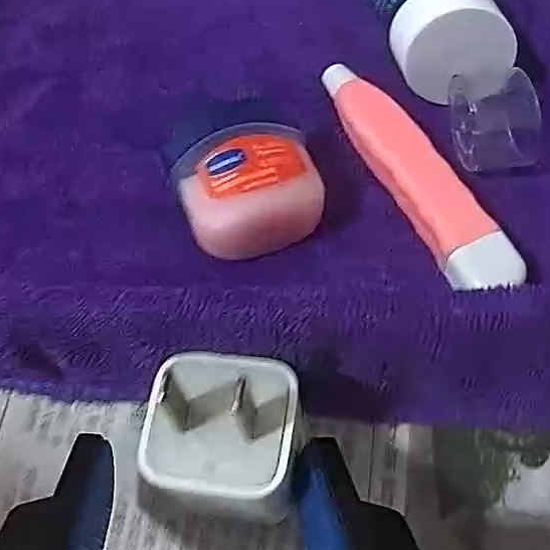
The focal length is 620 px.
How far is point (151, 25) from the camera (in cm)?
22.1
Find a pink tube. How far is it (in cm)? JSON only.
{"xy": [473, 253], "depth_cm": 13.0}
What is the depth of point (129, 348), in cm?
11.8
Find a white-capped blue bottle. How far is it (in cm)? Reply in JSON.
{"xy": [450, 31], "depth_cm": 14.8}
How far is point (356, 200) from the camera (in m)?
0.158
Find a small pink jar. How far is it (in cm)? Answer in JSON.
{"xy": [243, 172], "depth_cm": 14.4}
